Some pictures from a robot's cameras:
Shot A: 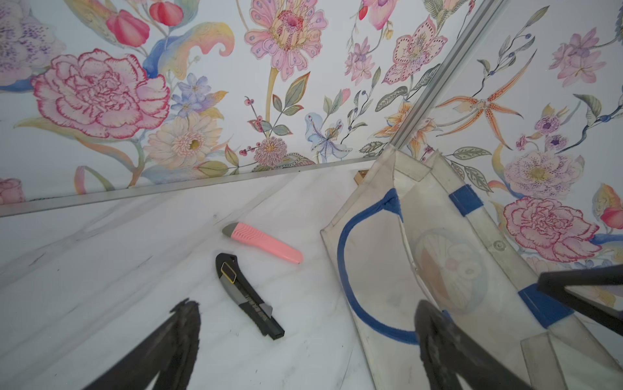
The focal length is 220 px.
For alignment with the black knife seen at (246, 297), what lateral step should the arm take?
3.8 inches to the left
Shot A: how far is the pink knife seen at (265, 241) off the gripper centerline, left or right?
3.2 inches to the left
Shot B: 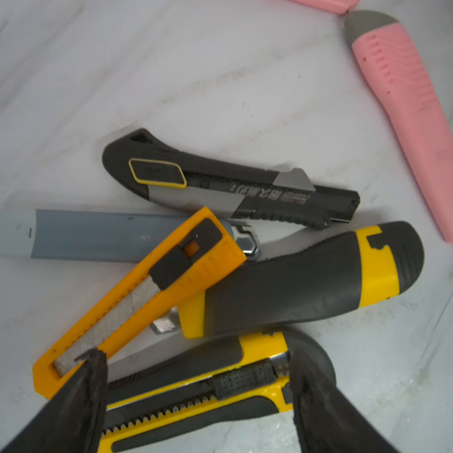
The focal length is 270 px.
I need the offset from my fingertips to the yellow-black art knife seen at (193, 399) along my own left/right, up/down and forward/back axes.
0.1 inches to the left, 2.5 inches down and 1.0 inches forward
